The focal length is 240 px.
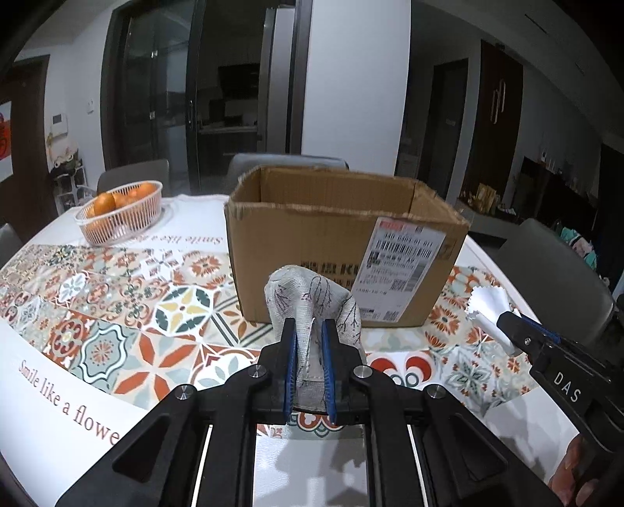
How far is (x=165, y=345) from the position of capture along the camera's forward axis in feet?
0.77

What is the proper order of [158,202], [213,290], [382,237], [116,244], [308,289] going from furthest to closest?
[158,202]
[116,244]
[213,290]
[382,237]
[308,289]

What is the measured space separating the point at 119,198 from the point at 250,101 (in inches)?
127.10

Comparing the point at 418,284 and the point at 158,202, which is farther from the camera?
the point at 158,202

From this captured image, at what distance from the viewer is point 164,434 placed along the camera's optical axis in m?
0.05

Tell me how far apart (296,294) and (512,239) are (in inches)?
24.70

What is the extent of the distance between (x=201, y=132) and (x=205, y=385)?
3618mm

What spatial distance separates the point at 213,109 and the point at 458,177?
11.373ft

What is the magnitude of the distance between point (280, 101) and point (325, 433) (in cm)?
159.2

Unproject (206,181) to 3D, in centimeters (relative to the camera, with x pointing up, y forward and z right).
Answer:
(113.0, 290.5, -139.1)

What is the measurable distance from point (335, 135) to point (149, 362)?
1.40m

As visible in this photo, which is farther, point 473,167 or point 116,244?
point 473,167

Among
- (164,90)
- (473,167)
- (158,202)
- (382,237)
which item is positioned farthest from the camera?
(473,167)

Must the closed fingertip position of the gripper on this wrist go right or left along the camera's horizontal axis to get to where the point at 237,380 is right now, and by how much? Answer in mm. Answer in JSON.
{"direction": "left", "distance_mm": 23}

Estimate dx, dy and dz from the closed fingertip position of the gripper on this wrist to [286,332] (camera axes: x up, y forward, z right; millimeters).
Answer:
(5, -27, -10)

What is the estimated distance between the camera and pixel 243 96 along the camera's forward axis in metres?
2.75

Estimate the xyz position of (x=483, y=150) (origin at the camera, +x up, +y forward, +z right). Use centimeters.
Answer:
(120.5, 181.3, 183.0)

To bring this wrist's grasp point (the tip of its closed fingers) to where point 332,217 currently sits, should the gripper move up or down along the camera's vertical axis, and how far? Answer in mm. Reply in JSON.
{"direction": "up", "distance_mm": 74}

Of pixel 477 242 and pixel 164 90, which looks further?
pixel 477 242

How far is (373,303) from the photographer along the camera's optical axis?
255 mm

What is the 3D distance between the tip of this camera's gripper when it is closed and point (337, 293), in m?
0.03

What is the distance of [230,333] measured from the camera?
0.27 metres

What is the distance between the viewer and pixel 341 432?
0.18 m

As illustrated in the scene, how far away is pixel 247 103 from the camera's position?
111.41 inches

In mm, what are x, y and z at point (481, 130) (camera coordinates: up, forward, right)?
(1384, 1693, 1766)

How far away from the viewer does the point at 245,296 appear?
0.821 ft

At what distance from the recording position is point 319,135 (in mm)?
1252
